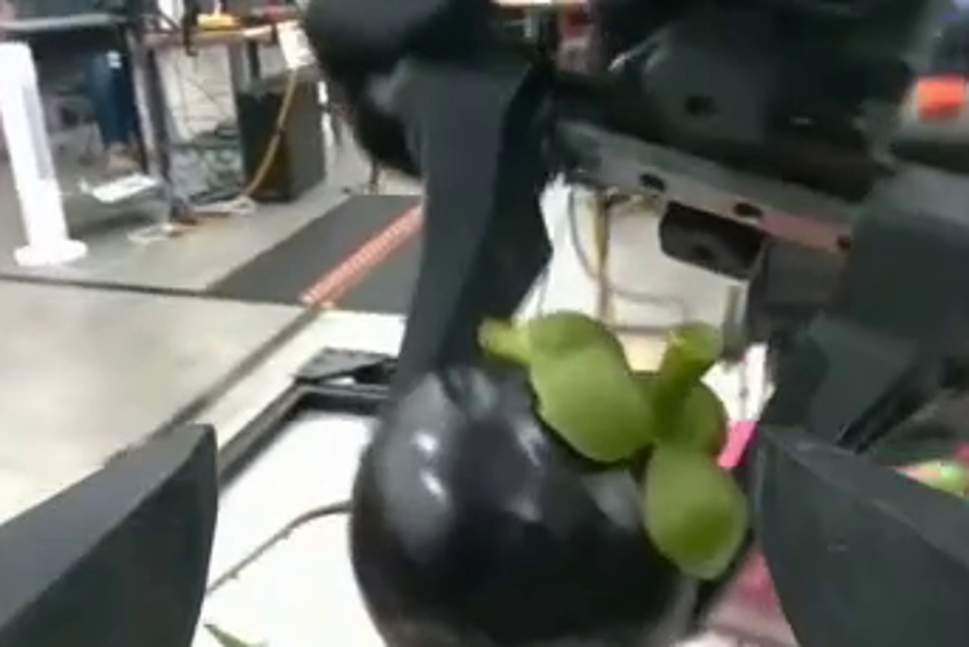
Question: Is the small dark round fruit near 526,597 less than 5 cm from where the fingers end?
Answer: yep

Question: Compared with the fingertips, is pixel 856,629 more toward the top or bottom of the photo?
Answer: bottom

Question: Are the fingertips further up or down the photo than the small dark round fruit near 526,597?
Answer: up

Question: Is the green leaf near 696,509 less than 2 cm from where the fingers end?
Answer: nope

